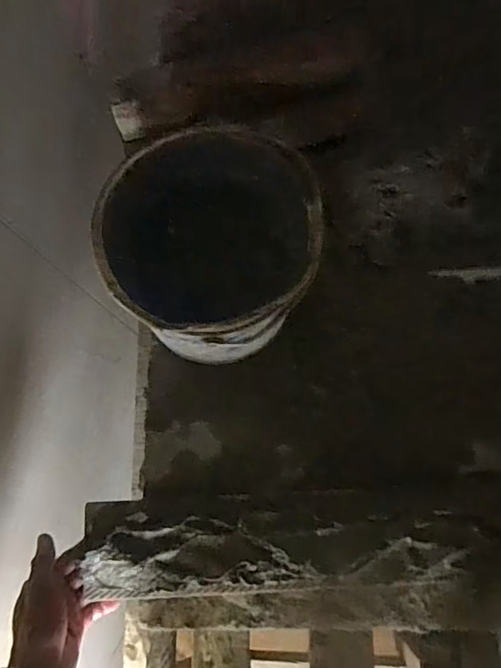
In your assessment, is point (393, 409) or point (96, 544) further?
point (393, 409)

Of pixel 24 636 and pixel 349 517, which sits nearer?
pixel 24 636

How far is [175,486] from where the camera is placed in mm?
541

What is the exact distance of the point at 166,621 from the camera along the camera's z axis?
52.3cm

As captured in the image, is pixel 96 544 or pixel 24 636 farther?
pixel 96 544

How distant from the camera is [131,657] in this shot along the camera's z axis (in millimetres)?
570

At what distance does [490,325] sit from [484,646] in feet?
1.097

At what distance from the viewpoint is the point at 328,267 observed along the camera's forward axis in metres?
0.572

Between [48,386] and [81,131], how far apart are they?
32.1 centimetres

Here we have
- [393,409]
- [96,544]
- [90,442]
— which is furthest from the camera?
[90,442]

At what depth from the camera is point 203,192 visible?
51.1 cm

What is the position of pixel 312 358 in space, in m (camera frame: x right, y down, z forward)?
(0.066, 0.026, 0.563)

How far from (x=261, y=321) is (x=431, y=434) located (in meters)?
0.268

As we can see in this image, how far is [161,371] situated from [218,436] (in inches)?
3.62

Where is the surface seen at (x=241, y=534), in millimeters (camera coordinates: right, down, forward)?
(-8, 195, 515)

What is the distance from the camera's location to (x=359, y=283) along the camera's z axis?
57.6 centimetres

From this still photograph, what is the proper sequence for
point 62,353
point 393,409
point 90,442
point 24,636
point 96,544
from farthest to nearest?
point 90,442
point 62,353
point 393,409
point 96,544
point 24,636

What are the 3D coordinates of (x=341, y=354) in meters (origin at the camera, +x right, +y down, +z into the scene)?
(0.098, 0.022, 0.569)

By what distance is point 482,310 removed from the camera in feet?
1.892

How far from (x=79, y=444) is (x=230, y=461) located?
0.311 metres

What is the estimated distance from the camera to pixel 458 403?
1.879 feet

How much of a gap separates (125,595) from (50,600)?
8.0cm

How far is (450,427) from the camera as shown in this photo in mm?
567
